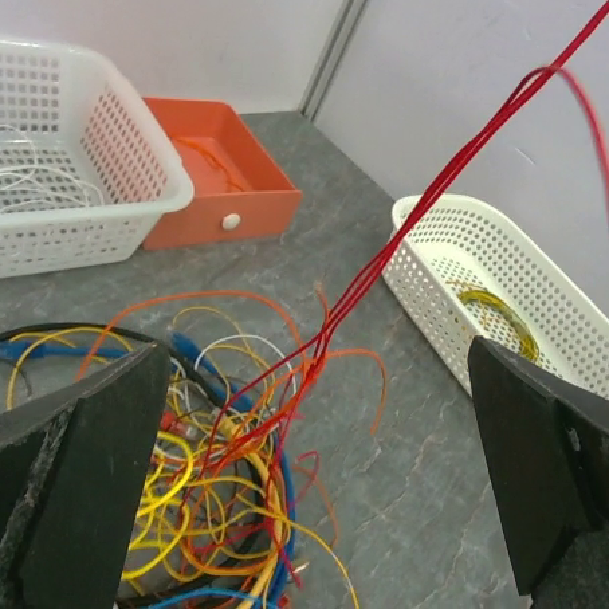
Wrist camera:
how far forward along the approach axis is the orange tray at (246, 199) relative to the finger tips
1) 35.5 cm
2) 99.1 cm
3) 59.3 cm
1) 35.5 cm
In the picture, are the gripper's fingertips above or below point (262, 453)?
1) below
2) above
2) above
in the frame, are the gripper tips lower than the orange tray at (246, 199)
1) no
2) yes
2) yes
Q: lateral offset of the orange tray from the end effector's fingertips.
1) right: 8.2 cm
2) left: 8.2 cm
2) left: 8.2 cm
